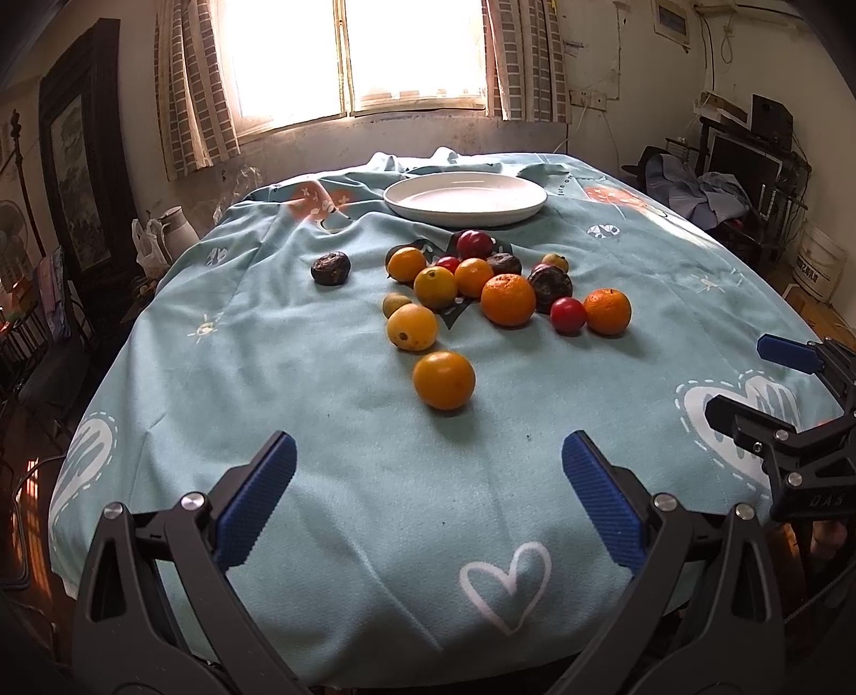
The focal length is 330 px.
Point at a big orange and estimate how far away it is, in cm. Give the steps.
Position in the image: (506, 295)
Edge pixels: (481, 300), (535, 300)
Apparent span = 535 − 481 = 54 px
True span ≈ 4.5 cm
Distance from the camera = focal length × true span ÷ apparent span = 330 × 4.5 ÷ 54 = 27.5 cm
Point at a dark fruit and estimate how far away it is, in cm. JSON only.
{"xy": [331, 269], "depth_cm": 33.3}
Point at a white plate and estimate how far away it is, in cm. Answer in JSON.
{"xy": [450, 199], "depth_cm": 51.8}
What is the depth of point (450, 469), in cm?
17.3
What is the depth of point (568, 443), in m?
0.11
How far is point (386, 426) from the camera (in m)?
0.20
